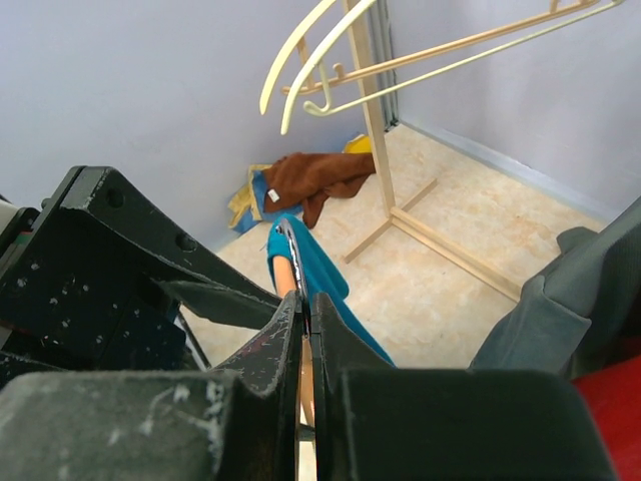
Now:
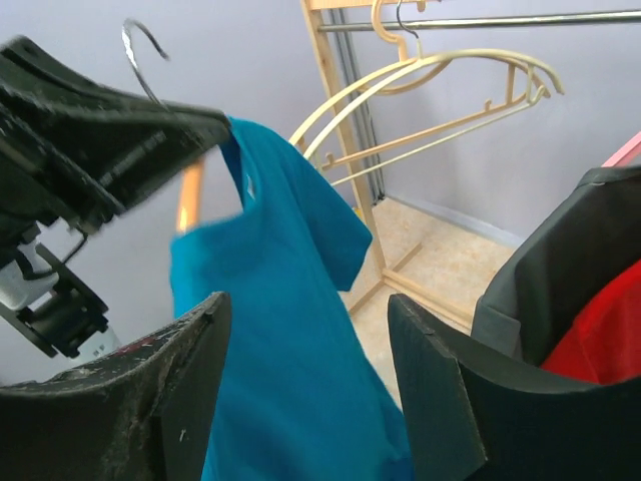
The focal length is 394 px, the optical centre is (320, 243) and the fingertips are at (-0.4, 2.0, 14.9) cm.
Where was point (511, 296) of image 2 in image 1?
[588, 290]
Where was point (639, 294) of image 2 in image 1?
out of view
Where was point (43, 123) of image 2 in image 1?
out of view
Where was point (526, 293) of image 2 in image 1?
[609, 286]
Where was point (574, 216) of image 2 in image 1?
out of view
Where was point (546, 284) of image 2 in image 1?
[638, 271]
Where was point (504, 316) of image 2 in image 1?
[573, 314]
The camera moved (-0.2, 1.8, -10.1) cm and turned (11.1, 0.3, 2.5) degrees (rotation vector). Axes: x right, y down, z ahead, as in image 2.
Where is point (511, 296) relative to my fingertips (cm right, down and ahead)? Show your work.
Same point in image 1: (588, 290)
Lens distortion: small
Without the rotation = (588, 290) rotated by (-11.1, -0.3, -2.5) degrees = (599, 358)
Disparity in x = 599 - 511 = 88 px
Pixels from centre = 599 - 320 = 279 px
Depth = (focal length × move right - pixels from centre × move ahead) / disparity = (394 × (-0.2) - 279 × (-10.1)) / 88 = (-78.8 - (-2817.9)) / 88 = 2739.1 / 88 = 31.1 cm
Right of the camera = (x - centre x) × depth / focal length = (511 - 320) × 31.1 / 394 = 15.1 cm
Down from the camera = (y - centre y) × depth / focal length = (296 - 243) × 31.1 / 394 = 4.2 cm
Offset = (right, down, depth) - fingertips = (15.1, 4.2, 31.1) - (-0.4, 2.0, 14.9) = (15.5, 2.2, 16.2) cm
Between the fingers? no
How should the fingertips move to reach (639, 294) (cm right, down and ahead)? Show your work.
Same point in image 1: out of view, so can't triangulate
Depth ≈ 26.5 cm
Right of the camera ≈ 21.8 cm
Down from the camera ≈ 3.4 cm
Offset = (right, down, depth) - fingertips = (21.8, 3.4, 26.5) - (-0.4, 2.0, 14.9) = (22.2, 1.4, 11.6) cm
Between the fingers? no
